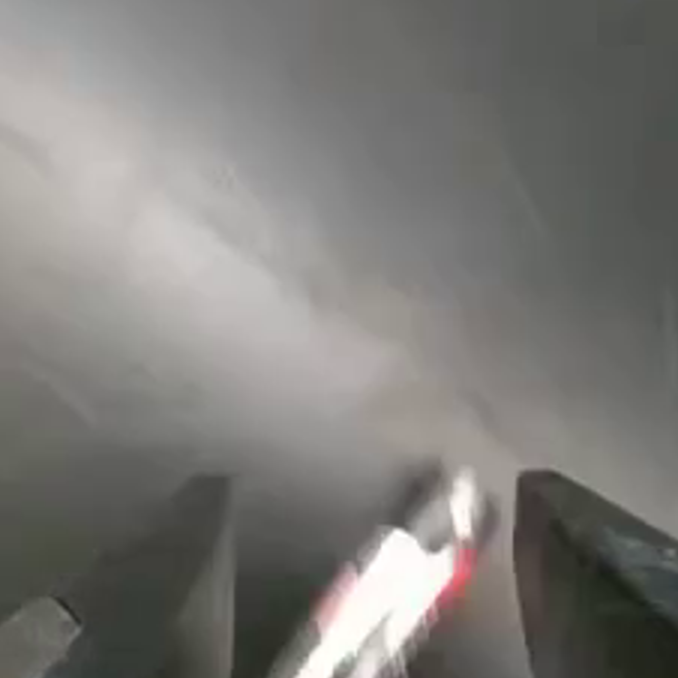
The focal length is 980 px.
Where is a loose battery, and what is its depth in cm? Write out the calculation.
Location: (358, 622)
Edges: (328, 591), (416, 653)
Size in the image = √((416 − 328)² + (653 − 591)²) = 108 px
Real size ≈ 1.8 cm
Distance from the camera = focal length × real size ÷ size in the image = 980 × 1.8 ÷ 108 = 16.3 cm
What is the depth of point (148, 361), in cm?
15.7
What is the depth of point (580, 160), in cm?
17.2
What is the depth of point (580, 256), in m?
0.17
